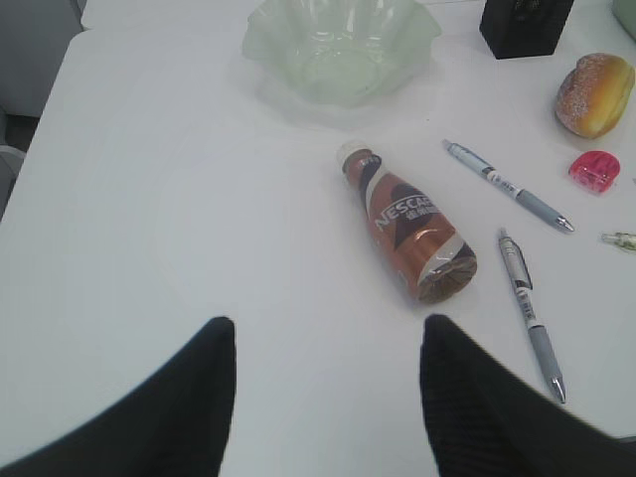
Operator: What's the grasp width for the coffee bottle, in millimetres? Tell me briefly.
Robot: Close to 54 millimetres.
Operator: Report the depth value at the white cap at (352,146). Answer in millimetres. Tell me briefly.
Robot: 451 millimetres or so.
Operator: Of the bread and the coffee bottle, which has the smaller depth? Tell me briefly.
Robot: The coffee bottle.
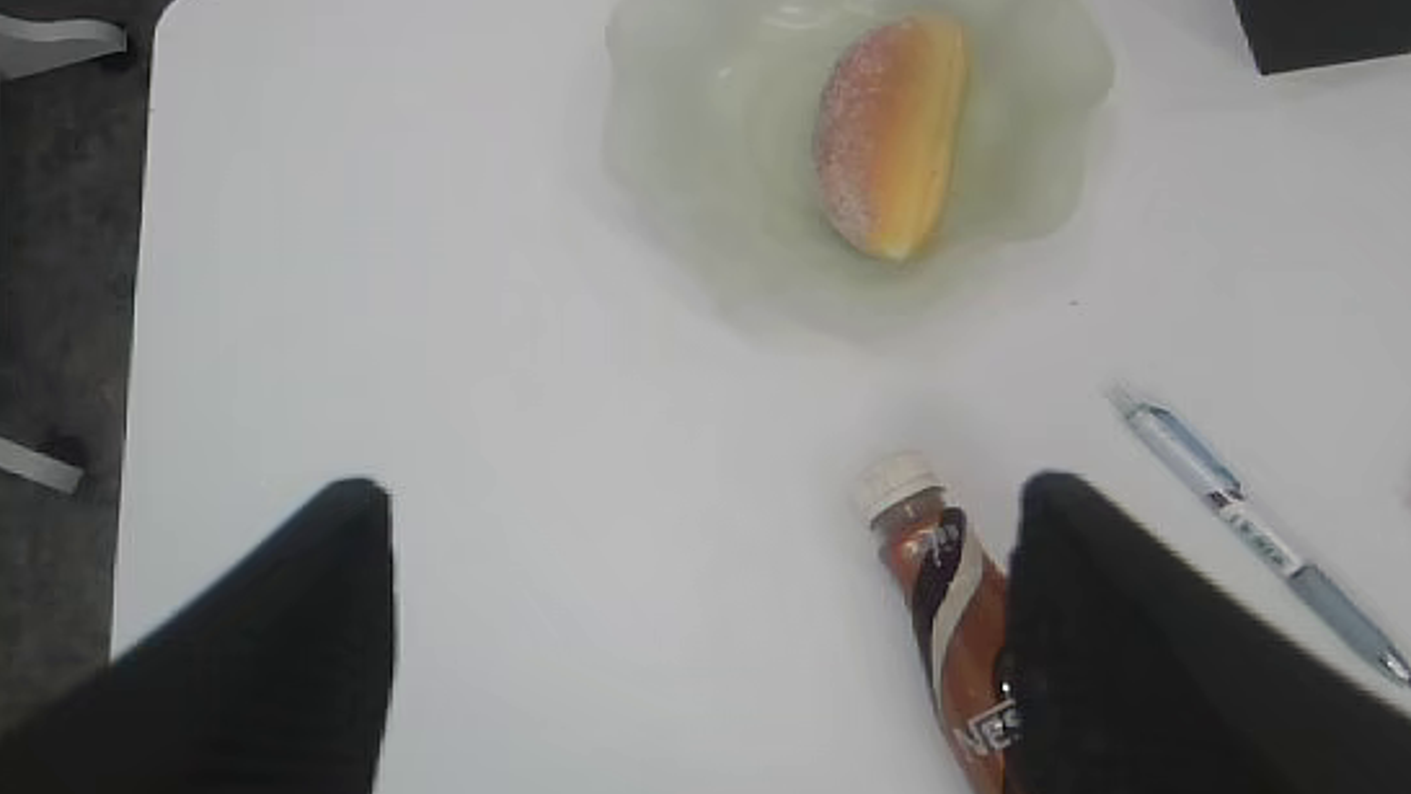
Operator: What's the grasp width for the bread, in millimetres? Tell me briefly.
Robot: Close to 58 millimetres.
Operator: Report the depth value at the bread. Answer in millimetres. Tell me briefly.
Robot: 530 millimetres or so.
